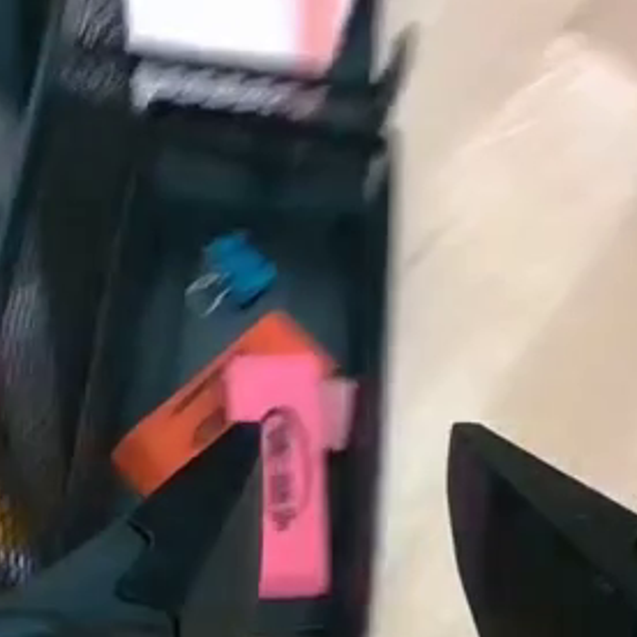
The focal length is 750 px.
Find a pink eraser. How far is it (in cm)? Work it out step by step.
Location: (271, 384)
Endpoints: (272, 357), (285, 596)
Span in pixels = sqrt((285 - 272)**2 + (596 - 357)**2) = 239 px
Actual span ~ 5.0 cm
Distance from the camera = focal length * actual span / span in pixels = 750 * 5.0 / 239 = 15.7 cm
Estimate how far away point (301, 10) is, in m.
0.20
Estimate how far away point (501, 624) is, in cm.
8.5
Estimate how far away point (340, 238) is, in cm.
19.1
